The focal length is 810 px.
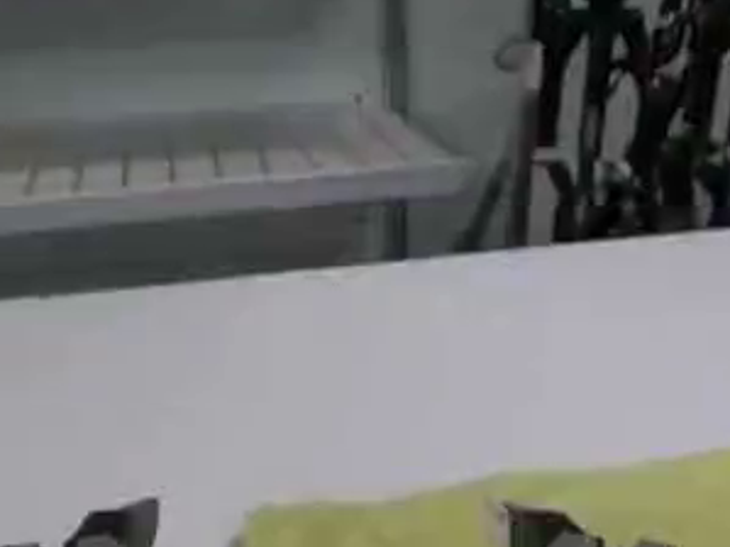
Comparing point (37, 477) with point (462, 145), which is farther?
point (462, 145)

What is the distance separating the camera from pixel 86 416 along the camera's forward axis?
1.193ft

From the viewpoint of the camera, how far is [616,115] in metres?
1.14

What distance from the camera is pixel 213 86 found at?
1255mm

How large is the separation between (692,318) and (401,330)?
16.0 cm

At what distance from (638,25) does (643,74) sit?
0.239 feet

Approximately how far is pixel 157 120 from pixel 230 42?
0.16m

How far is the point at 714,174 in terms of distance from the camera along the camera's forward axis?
1278 mm

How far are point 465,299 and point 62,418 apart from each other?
24.3cm

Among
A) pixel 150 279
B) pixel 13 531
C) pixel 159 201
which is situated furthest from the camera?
pixel 150 279

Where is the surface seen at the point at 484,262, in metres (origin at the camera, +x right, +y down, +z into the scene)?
(0.077, -0.006, 0.545)

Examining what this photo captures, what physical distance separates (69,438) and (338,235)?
1.03 meters

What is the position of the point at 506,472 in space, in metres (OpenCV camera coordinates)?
(0.056, 0.081, 0.329)

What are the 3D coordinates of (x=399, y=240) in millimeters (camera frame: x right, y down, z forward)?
(52, -53, 1351)

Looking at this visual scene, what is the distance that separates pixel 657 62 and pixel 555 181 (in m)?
0.23

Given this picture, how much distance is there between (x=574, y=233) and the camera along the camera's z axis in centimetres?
119.0

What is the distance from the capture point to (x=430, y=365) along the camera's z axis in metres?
0.41

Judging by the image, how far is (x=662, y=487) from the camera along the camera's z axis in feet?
1.06

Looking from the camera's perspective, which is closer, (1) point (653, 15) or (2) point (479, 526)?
(2) point (479, 526)

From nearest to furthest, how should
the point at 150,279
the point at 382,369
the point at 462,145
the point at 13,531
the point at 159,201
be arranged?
the point at 13,531, the point at 382,369, the point at 159,201, the point at 462,145, the point at 150,279

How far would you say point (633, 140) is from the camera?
1.12 m

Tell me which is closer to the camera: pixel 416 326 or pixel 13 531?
pixel 13 531

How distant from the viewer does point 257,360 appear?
1.366 ft
